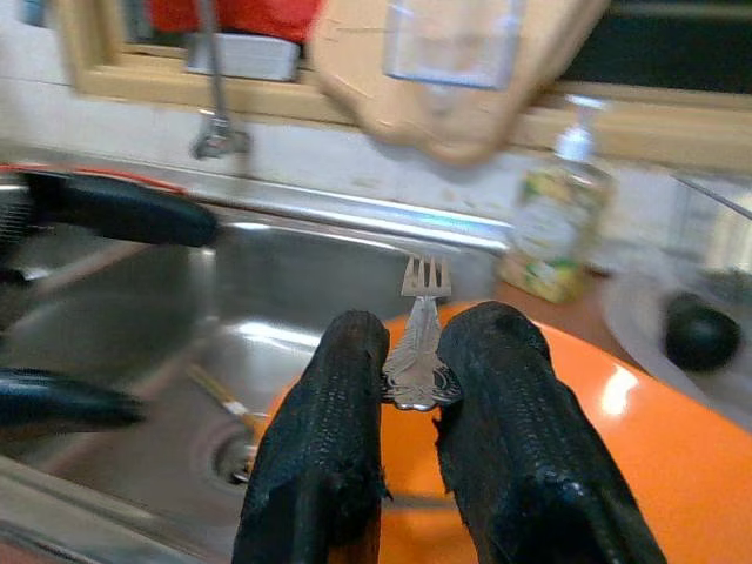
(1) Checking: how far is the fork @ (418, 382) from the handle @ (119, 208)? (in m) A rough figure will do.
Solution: around 0.14 m
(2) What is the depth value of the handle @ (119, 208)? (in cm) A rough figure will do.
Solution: around 18 cm
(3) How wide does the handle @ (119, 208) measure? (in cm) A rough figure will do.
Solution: around 2 cm
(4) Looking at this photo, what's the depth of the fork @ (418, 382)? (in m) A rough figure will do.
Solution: around 0.09 m
